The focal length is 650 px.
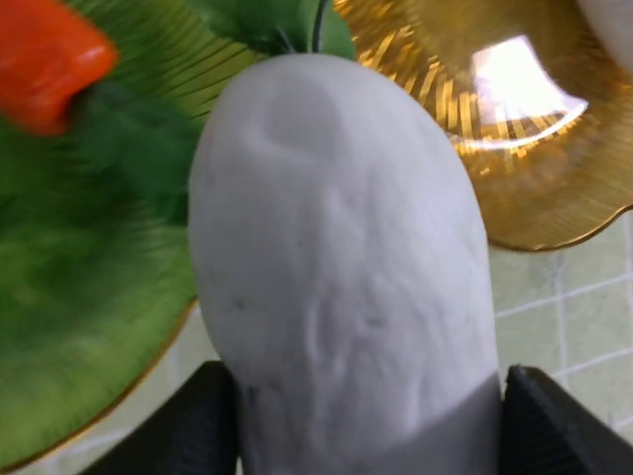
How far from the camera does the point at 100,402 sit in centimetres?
21.7

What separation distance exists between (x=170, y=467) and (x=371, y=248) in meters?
0.04

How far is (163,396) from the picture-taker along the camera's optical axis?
0.858ft

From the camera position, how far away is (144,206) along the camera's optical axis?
0.791ft

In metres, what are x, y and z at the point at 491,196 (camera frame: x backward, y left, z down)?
(-0.281, -0.077, -0.018)

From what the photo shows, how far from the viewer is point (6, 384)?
224 mm

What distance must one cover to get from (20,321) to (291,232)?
179 mm

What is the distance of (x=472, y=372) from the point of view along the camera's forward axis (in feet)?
0.32

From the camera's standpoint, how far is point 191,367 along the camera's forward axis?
264mm

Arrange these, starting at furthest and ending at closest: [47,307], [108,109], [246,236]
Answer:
[47,307]
[108,109]
[246,236]

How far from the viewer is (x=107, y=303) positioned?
23.8 cm

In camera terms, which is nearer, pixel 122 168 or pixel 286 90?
pixel 286 90

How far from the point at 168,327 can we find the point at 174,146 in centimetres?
6.1

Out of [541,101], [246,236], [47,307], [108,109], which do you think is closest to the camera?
[246,236]

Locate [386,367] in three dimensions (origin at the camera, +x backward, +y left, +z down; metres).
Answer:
(-0.092, -0.010, 0.019)

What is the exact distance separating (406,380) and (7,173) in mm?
194

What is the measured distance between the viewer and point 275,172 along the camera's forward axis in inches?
3.68

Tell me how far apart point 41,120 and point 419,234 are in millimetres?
162

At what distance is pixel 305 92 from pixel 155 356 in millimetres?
150

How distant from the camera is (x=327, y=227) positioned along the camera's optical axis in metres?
0.09

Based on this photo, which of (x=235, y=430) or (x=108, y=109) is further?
(x=108, y=109)

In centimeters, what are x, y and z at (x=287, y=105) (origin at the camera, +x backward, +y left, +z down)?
(-9.7, 0.4, -2.0)

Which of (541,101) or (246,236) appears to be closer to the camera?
(246,236)
